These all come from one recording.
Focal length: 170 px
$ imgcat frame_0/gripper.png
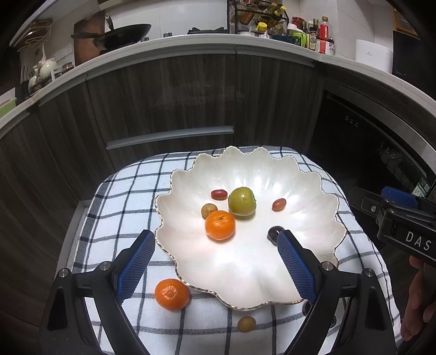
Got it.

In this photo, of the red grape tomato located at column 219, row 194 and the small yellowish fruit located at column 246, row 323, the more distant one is the red grape tomato.
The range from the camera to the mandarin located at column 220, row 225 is 23.4 cm.
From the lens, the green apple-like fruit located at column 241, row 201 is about 25.7 cm away.
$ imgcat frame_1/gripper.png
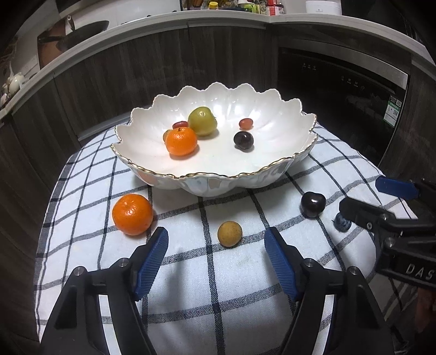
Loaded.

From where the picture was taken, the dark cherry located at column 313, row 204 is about 14.8 cm away.
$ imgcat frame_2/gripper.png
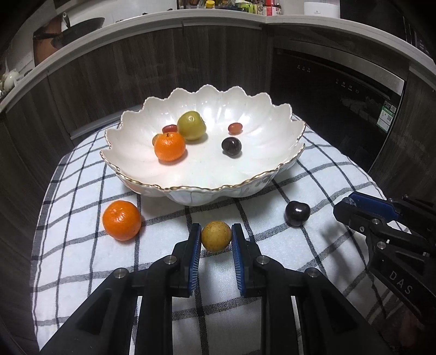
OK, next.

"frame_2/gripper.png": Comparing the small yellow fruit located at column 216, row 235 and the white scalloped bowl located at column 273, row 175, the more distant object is the white scalloped bowl.
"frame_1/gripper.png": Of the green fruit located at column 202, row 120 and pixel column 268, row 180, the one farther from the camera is the green fruit located at column 202, row 120.
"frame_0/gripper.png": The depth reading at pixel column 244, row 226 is 26.8 cm.
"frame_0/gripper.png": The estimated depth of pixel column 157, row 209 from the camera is 22.2 cm.
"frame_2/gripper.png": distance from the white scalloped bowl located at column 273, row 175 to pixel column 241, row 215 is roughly 6.5 cm
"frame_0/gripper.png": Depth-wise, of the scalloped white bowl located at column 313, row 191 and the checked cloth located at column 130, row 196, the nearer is the scalloped white bowl.
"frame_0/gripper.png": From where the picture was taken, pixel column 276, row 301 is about 13.5 cm away.
